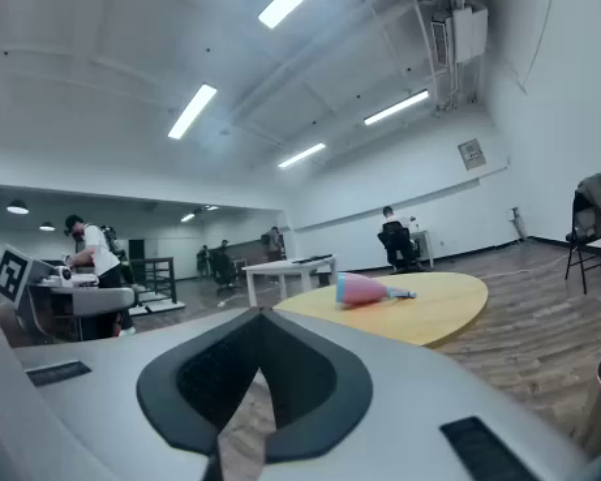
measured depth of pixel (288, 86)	2.7 meters
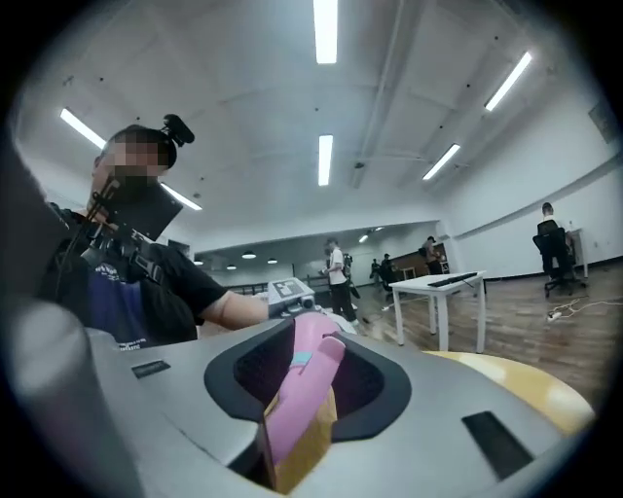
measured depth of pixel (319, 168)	2.6 meters
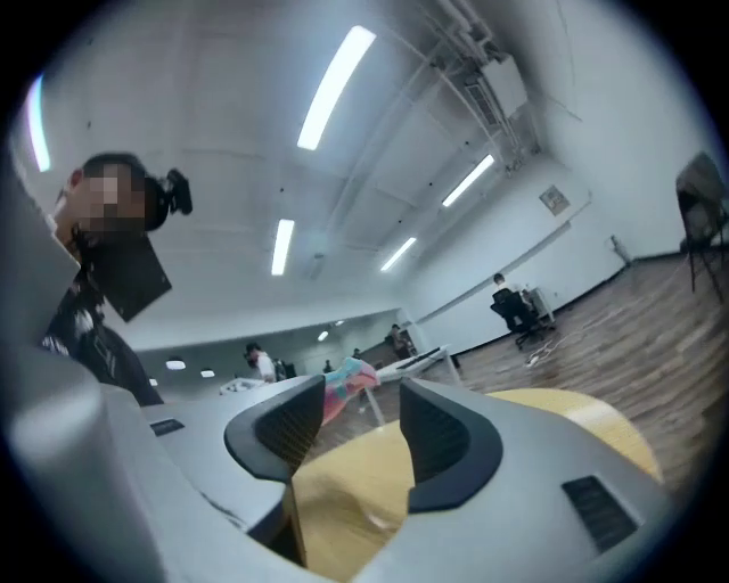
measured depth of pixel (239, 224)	2.8 meters
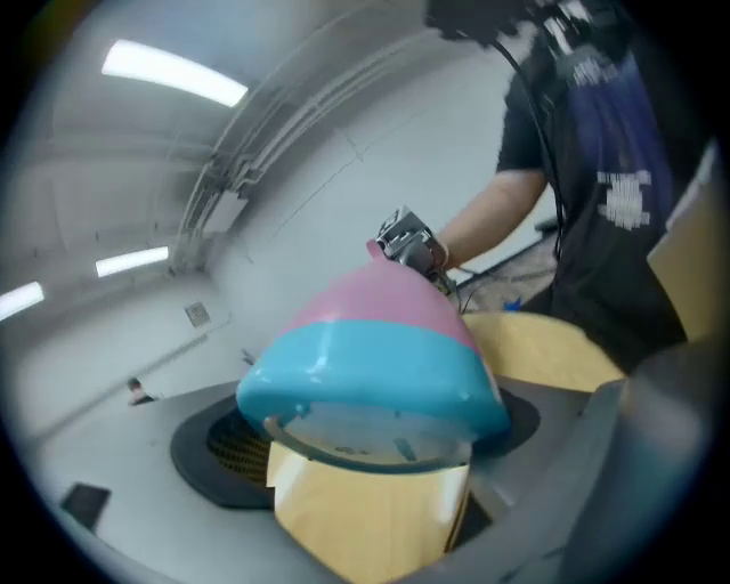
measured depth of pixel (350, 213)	2.4 meters
